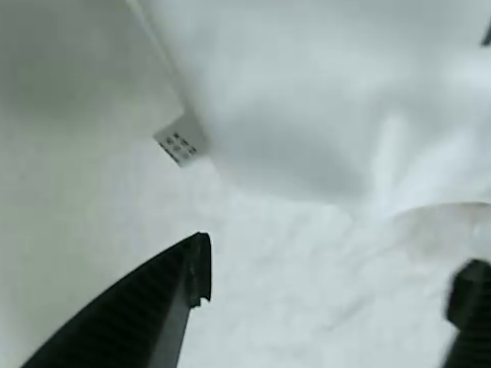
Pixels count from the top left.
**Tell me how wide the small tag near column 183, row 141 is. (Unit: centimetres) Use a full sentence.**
The width of the small tag near column 183, row 141 is 1.5 centimetres.

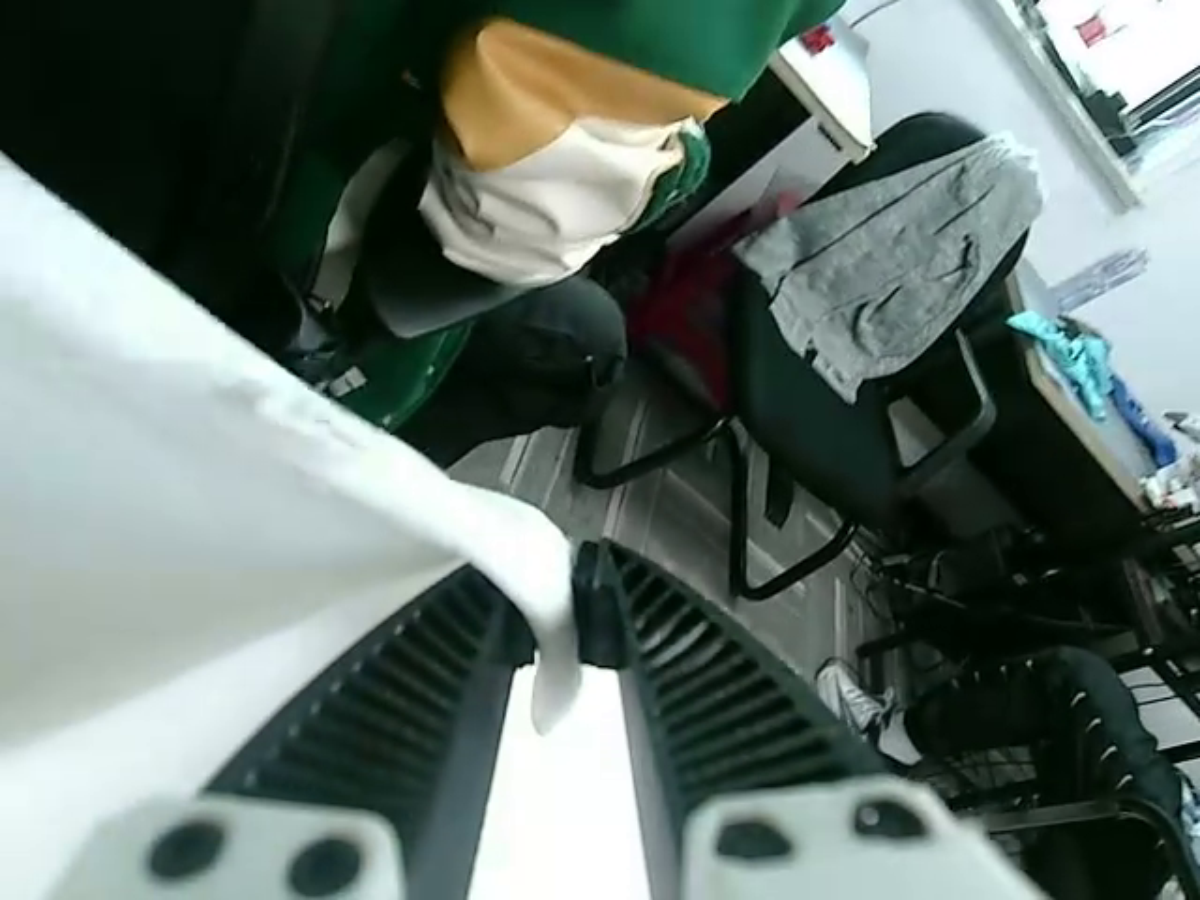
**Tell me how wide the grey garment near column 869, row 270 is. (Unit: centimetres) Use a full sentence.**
The width of the grey garment near column 869, row 270 is 32.1 centimetres.

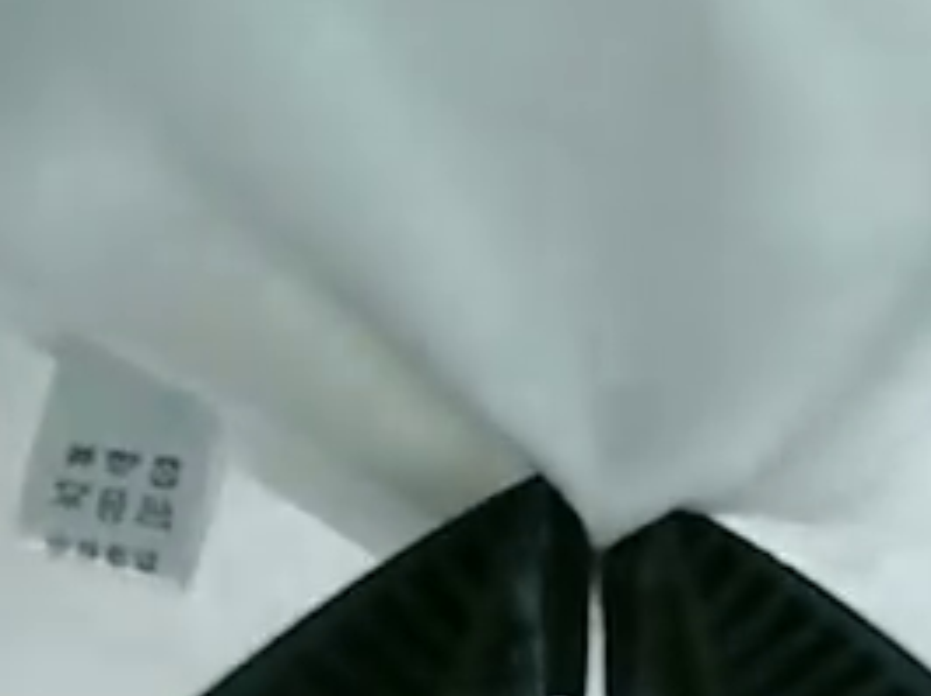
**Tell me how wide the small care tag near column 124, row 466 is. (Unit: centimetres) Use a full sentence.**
The width of the small care tag near column 124, row 466 is 2.0 centimetres.

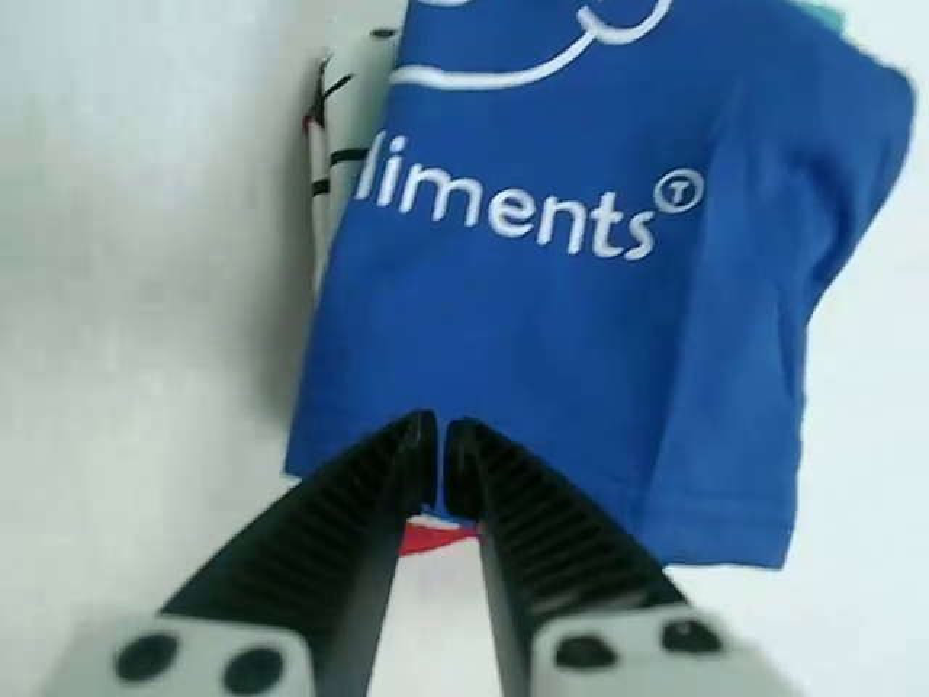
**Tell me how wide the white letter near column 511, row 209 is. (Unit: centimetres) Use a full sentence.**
The width of the white letter near column 511, row 209 is 1.4 centimetres.

